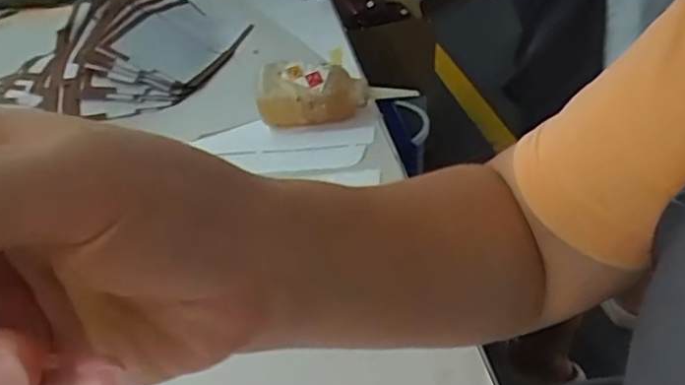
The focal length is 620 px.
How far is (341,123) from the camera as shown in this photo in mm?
654

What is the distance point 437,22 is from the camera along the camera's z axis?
3.758 ft

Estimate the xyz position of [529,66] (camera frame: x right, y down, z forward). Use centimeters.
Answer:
(24.6, -16.6, 81.9)

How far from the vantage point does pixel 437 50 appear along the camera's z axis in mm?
1796

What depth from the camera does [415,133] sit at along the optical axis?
5.307 feet

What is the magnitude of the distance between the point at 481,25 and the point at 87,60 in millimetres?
699

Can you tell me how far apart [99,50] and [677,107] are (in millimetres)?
704

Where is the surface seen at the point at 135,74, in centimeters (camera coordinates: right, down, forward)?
(-25.7, -14.7, 77.4)

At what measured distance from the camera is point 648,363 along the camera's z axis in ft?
0.765

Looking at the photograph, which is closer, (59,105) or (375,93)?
(375,93)

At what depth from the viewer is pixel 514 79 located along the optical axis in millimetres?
850

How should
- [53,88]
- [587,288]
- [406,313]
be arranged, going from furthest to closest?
[53,88]
[587,288]
[406,313]

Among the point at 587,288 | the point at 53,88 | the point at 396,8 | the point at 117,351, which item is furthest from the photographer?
the point at 396,8

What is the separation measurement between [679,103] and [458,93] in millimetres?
1695

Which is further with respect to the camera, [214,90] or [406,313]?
[214,90]

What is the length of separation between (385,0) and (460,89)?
36.6 centimetres

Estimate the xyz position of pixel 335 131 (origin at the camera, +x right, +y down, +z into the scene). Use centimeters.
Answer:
(-0.8, -6.4, 64.8)

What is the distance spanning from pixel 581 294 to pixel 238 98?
623 millimetres

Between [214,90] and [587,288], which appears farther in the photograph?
[214,90]

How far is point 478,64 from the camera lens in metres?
1.178

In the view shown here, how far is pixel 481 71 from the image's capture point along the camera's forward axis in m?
1.179

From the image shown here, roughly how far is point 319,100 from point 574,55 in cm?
34.6

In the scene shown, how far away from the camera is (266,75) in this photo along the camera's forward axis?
2.140 feet
